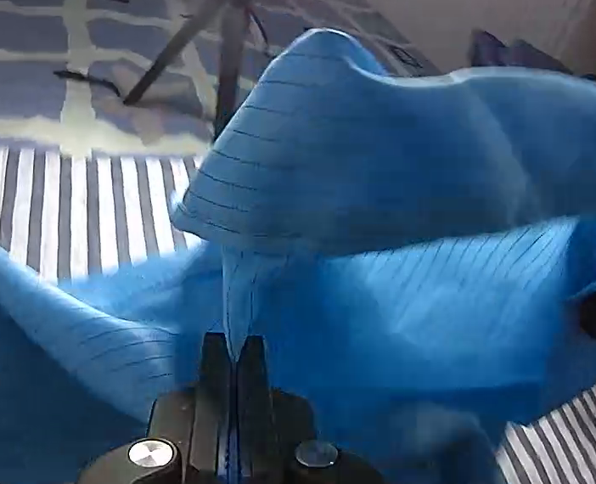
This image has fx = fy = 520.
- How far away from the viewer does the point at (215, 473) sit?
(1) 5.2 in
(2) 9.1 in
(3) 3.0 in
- (3) 3.0 in
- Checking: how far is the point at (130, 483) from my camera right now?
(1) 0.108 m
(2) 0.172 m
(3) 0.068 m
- (3) 0.068 m
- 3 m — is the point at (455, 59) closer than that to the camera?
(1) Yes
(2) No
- (1) Yes
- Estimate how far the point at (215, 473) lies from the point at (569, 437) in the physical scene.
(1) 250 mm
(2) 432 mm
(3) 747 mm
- (2) 432 mm
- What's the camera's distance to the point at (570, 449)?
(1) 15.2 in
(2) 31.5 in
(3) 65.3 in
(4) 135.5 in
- (1) 15.2 in
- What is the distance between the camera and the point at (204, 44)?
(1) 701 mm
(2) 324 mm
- (1) 701 mm
